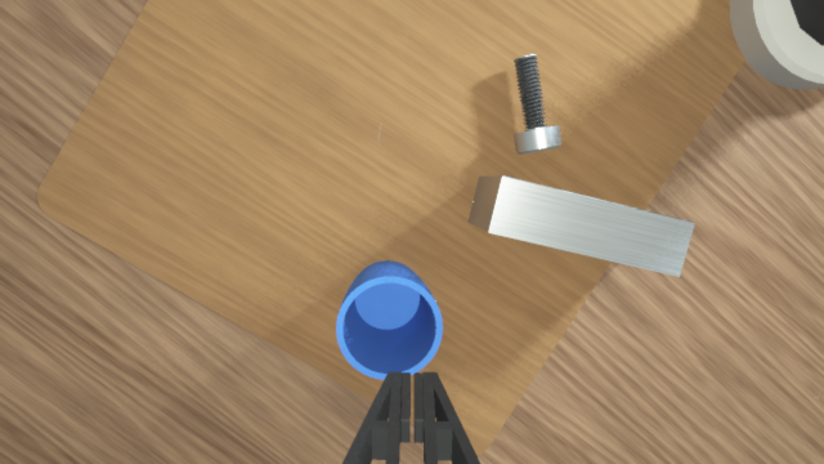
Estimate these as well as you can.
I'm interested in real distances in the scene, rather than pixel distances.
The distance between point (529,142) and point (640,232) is 6.6 centimeters.
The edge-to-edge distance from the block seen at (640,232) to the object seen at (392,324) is 3.6 centimeters.
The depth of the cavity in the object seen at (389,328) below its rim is 5.5 centimeters.
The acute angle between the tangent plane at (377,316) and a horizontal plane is 0°.
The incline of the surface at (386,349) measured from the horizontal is 87°.
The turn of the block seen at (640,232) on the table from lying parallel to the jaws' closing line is 13°.
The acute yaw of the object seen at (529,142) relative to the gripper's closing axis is 79°.
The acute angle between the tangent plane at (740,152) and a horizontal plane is 0°.
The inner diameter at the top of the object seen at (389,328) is 4.0 centimeters.
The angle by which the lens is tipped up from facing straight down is 7°.
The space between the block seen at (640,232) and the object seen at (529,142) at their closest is 1.4 centimeters.
